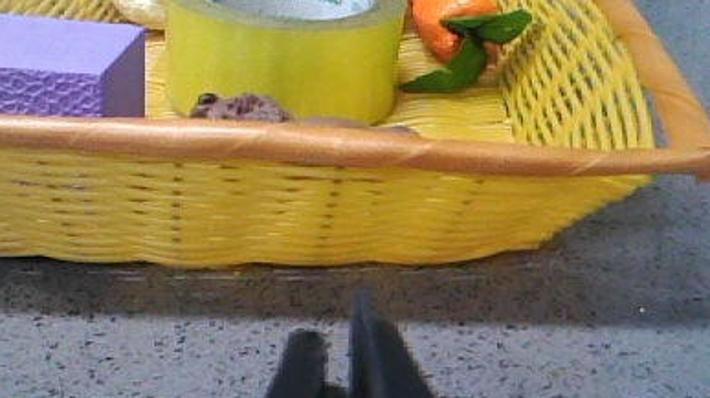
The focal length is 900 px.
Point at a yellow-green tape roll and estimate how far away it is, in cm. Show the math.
Pixel: (285, 43)
Endpoints: (166, 38), (398, 48)
Size in the image = sqrt((398 - 166)^2 + (48 - 38)^2) = 232 px
Physical size: about 10.3 cm
Depth = focal length * physical size / size in the image = 900 * 10.3 / 232 = 40.0 cm
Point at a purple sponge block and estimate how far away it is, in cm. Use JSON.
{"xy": [26, 63], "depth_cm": 28.0}
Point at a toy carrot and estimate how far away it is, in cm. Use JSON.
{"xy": [446, 10], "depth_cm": 46.2}
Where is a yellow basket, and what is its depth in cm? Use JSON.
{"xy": [224, 187], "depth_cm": 25.9}
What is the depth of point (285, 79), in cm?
37.7
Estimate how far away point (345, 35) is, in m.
0.378
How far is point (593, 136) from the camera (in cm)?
31.6
